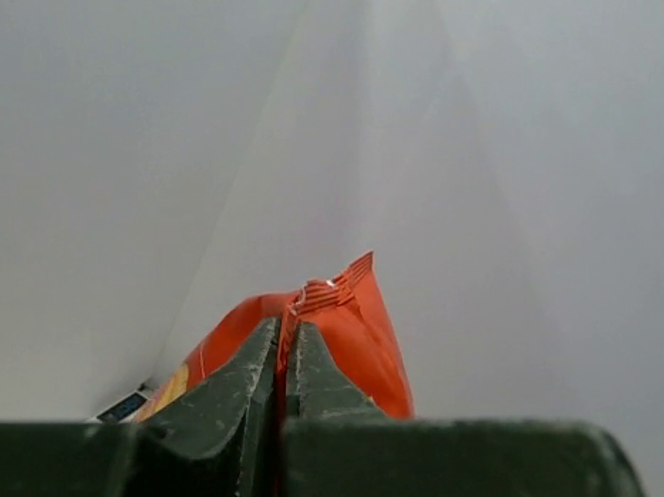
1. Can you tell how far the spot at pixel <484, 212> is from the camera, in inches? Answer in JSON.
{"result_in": 32.4}
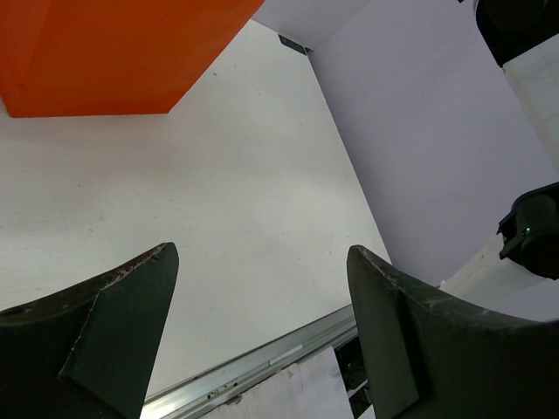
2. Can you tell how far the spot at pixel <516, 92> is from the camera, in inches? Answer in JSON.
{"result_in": 12.2}
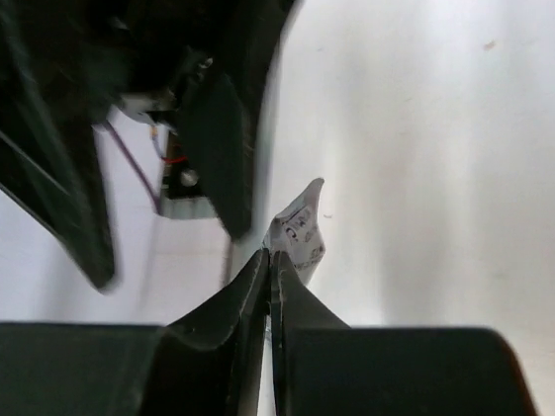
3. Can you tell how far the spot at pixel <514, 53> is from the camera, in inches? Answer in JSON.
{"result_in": 12.8}
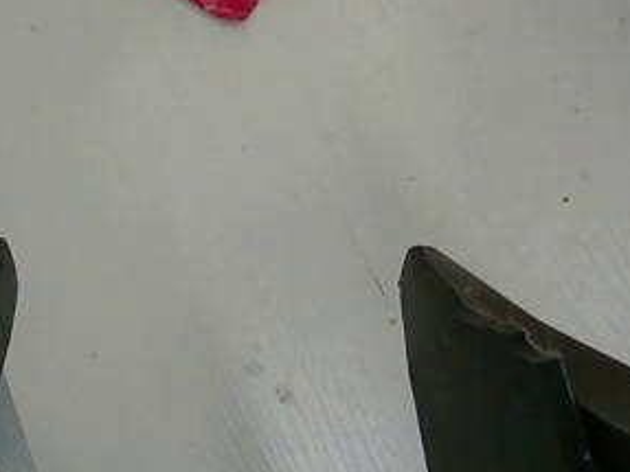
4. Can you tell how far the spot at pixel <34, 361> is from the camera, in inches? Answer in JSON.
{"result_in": 13.8}
